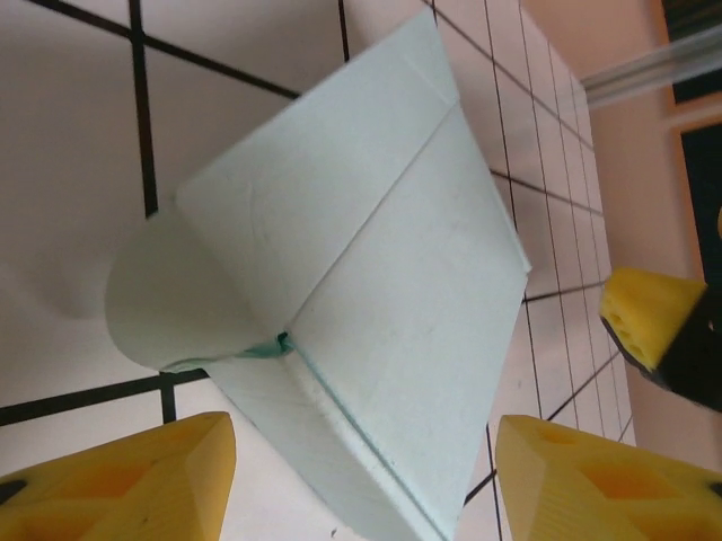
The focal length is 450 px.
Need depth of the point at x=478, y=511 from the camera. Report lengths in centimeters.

~25.4 cm.

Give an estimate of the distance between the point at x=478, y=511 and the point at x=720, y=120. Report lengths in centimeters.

~69.2 cm.

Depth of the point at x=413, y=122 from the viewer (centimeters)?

~16.1 cm.

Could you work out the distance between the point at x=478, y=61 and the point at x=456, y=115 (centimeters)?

~18.7 cm.

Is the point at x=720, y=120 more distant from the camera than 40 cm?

Yes.

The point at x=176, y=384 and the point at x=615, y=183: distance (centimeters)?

~76.5 cm.

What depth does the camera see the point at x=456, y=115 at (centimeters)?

~19.1 cm.

